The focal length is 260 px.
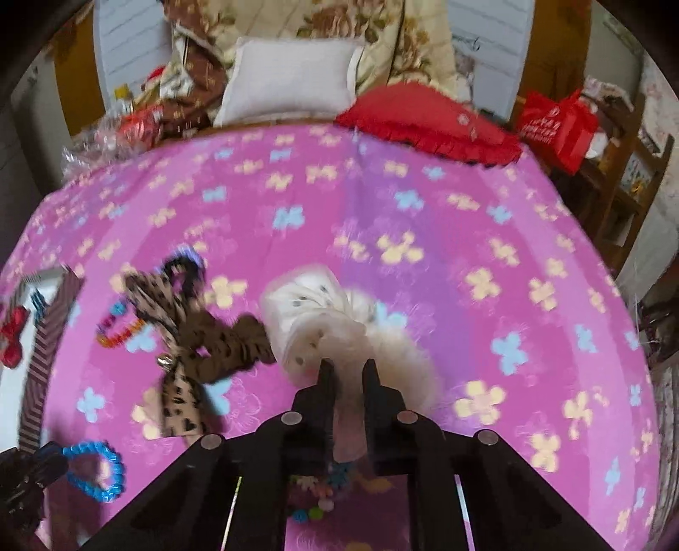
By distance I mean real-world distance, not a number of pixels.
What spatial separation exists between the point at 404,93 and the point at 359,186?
36.5 centimetres

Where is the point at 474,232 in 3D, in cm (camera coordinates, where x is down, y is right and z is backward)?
(-8.2, 15.7, -27.4)

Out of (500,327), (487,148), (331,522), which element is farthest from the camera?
(487,148)

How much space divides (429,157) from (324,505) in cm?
48.6

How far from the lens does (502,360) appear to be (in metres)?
0.185

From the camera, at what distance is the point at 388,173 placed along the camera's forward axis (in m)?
0.339

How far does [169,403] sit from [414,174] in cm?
39.6

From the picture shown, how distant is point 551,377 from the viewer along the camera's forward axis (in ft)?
0.571

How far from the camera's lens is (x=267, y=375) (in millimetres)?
176

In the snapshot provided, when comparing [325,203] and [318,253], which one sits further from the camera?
[325,203]

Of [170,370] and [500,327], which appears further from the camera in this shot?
[500,327]

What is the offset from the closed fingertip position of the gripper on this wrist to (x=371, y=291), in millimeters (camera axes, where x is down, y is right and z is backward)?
(-44, 24, -91)

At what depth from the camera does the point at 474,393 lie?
0.170m

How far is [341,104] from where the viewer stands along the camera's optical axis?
561 millimetres

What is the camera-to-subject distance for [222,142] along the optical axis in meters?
0.422

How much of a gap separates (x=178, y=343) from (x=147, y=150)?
2.447 feet

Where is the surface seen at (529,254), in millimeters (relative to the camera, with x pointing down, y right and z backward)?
(-57, 233, -261)

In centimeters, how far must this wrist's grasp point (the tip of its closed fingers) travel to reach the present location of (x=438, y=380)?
8.8

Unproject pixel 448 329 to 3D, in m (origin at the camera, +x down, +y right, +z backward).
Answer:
(0.023, 0.088, -0.202)

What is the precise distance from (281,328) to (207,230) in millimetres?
185

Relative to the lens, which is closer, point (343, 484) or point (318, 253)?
point (343, 484)

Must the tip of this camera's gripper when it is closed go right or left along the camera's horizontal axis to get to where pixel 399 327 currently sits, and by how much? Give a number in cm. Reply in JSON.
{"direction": "right", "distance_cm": 4.4}

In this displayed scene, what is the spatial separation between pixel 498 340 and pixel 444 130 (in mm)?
398

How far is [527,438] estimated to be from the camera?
14.6cm

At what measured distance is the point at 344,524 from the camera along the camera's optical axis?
0.392ft

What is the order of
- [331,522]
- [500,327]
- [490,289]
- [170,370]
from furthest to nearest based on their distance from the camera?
1. [490,289]
2. [500,327]
3. [170,370]
4. [331,522]

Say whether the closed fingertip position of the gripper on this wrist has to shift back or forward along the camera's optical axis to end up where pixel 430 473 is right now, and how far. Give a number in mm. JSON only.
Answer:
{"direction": "back", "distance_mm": 77}
